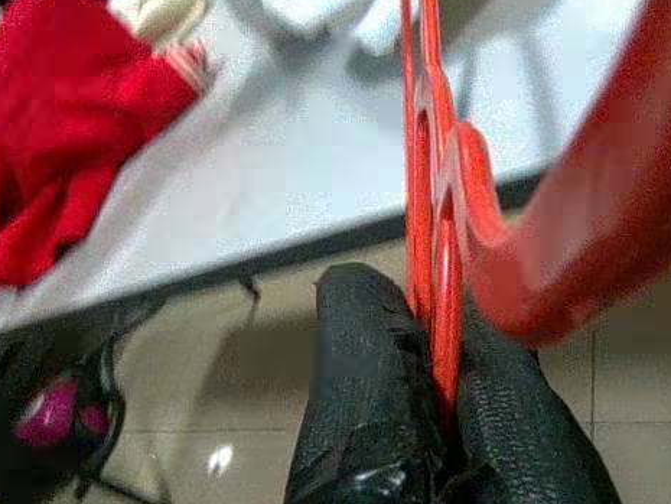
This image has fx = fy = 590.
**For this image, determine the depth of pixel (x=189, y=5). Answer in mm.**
Close to 583 mm.

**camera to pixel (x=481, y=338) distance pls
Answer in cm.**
Estimated at 6.8 cm.

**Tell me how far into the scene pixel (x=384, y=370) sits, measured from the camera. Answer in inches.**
It's 2.5 in away.

